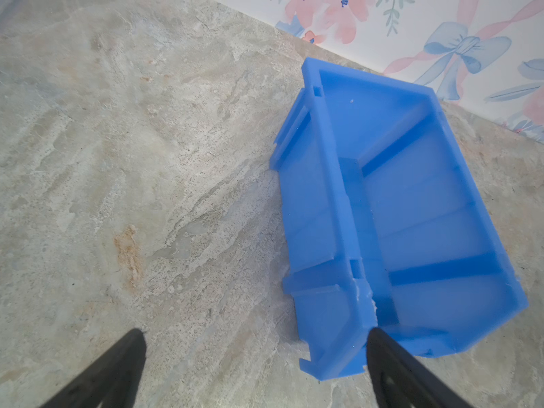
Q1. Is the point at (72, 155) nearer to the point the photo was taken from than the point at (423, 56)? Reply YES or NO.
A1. YES

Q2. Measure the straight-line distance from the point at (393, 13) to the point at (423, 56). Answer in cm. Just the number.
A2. 10.6

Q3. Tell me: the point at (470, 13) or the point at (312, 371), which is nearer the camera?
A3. point at (312, 371)

